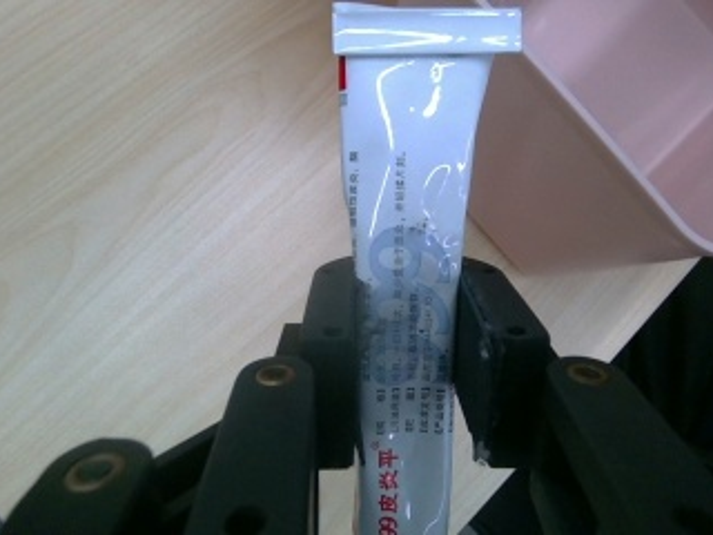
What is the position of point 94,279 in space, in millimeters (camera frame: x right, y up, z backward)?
(-132, -6, -243)

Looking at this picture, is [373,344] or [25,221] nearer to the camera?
[373,344]

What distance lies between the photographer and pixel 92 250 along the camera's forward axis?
24.4 cm

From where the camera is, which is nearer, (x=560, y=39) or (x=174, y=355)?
(x=174, y=355)

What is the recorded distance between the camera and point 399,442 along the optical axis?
10.1 centimetres

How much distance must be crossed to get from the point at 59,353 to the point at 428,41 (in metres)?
0.237

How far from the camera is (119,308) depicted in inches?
9.58

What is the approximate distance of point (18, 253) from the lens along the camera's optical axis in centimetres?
23.9

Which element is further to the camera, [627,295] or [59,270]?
[627,295]

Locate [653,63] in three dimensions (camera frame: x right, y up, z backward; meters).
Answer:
(0.186, 0.128, -0.299)

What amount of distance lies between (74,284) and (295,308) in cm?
11.0

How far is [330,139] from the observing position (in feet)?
0.875

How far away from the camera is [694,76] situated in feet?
0.992

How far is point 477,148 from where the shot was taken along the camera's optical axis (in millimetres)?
210

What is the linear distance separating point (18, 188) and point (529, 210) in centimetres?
24.8

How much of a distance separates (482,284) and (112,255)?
21.2 centimetres

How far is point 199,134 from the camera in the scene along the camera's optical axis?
0.842ft

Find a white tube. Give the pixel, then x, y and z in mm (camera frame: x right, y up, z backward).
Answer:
(411, 224), at (10, 8, -91)
